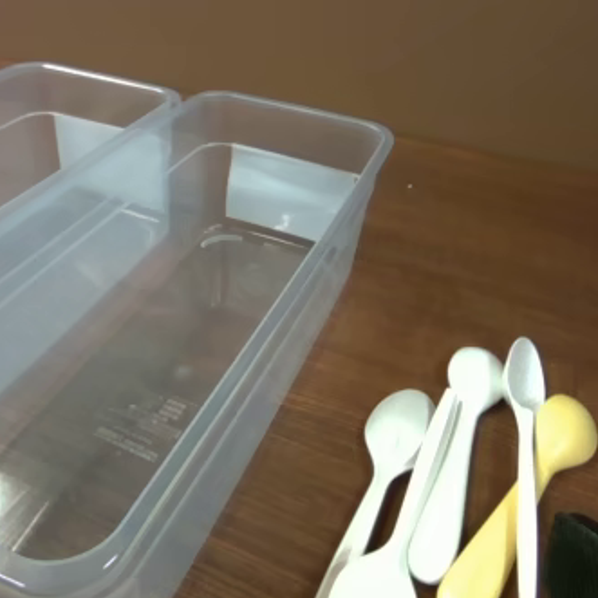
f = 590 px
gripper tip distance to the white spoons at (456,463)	8.2 inches.
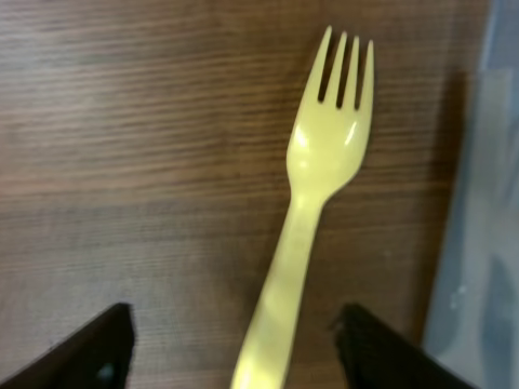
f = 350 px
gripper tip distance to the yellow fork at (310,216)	1.9 inches.
